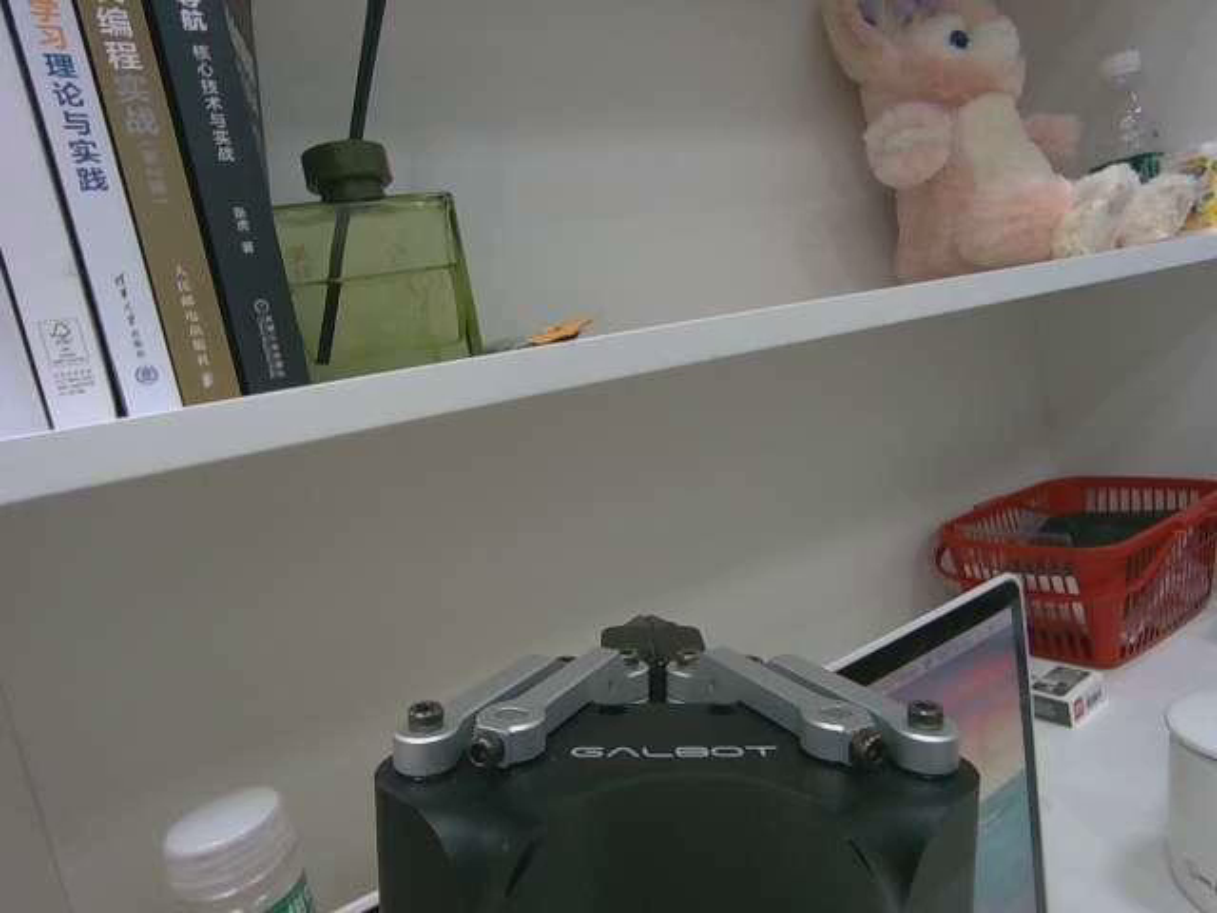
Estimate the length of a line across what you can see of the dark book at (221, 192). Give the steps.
True size ≈ 2.5 cm
Edges: (196, 199), (264, 182)
Apparent size = √((264 − 196)² + (199 − 182)²) = 70 px
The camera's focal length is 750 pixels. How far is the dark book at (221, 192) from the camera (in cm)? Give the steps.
Distance = focal length × true size ÷ apparent size = 750 × 2.5 ÷ 70 = 26.8 cm
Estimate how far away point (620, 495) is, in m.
0.577
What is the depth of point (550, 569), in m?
0.549
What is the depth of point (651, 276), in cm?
58.6
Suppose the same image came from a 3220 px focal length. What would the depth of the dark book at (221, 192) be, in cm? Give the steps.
Distance = focal length × true size ÷ apparent size = 3220 × 2.5 ÷ 70 = 115.0 cm
